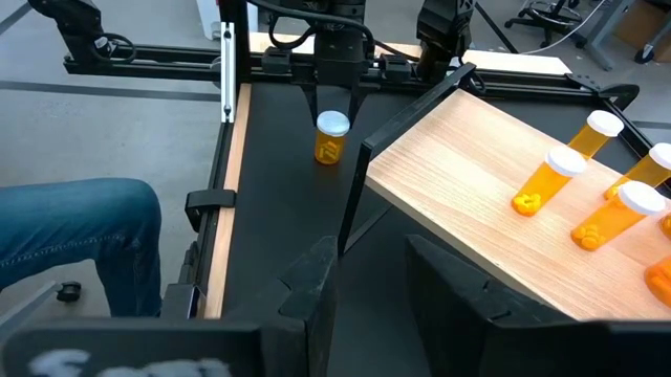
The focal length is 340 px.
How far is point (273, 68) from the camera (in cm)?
40.4
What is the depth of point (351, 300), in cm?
37.6
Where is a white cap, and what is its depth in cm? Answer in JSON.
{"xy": [642, 198], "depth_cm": 23.2}
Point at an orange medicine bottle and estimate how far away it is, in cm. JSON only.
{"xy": [564, 163], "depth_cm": 25.1}
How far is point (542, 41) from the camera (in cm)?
287.8
